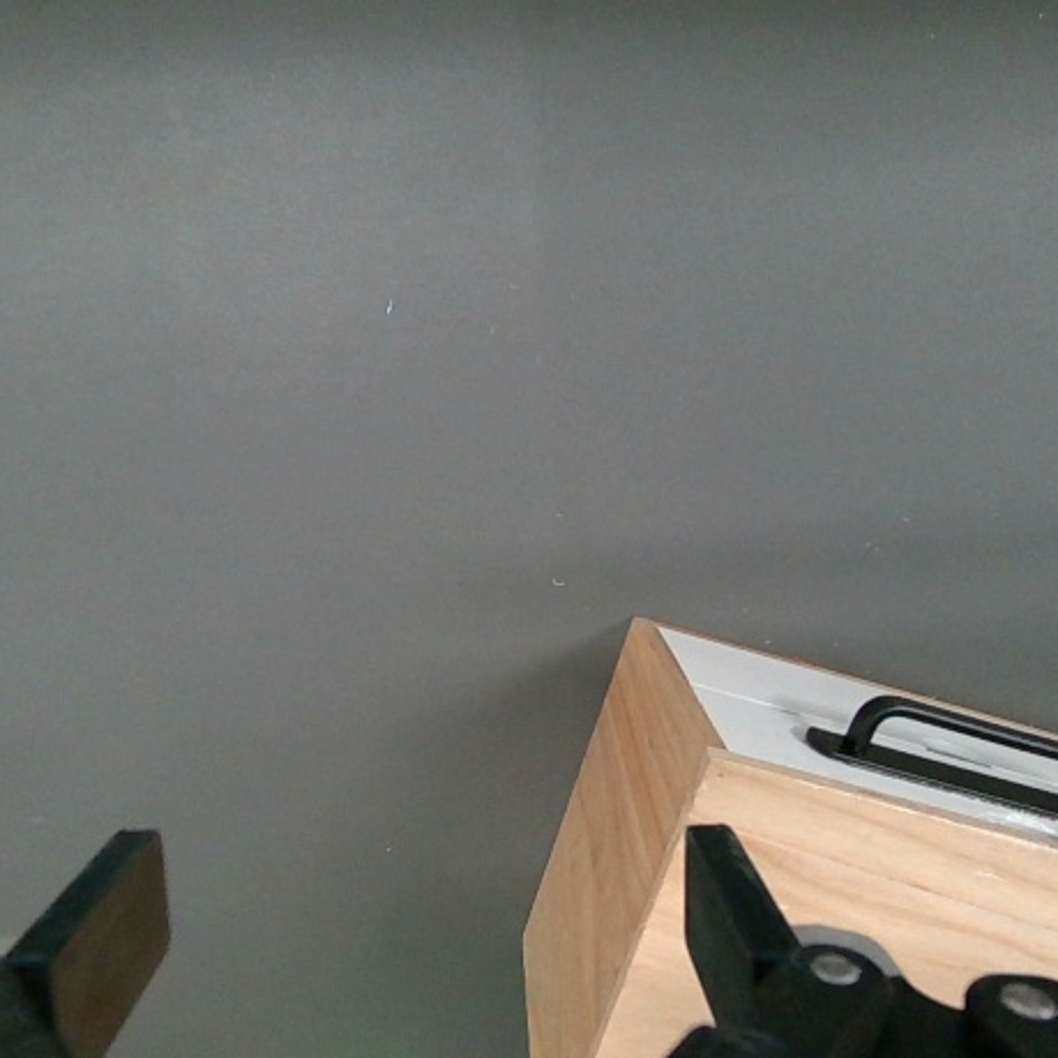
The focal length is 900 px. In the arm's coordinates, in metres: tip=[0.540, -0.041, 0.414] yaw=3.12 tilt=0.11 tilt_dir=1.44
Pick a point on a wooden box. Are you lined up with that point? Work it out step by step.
Wooden box: at (971, 886)
Spot straight below the gripper: (476, 519)
Gap right in the picture: about 0.227 m
Gap up in the picture: about -0.137 m
Picture right, in the arm's axes = (cos(yaw), sin(yaw)) = (cos(3.12), sin(3.12)) = (-1.000, 0.022)
Picture up, in the arm's axes = (-sin(yaw), cos(yaw)) = (-0.022, -1.000)
Move = gap right * picture right + gap up * picture up = 0.227 * (-1.000, 0.022) + (-0.137) * (-0.022, -1.000) = (-0.224, 0.142) m
New position = tip + move = (0.540, -0.041) + (-0.224, 0.142) = (0.316, 0.101) m
Distance to move = sqrt((-0.224)^2 + 0.142^2) = 0.265 m
Lined up (within 0.02 m)? 0.265 >= 0.02, so no
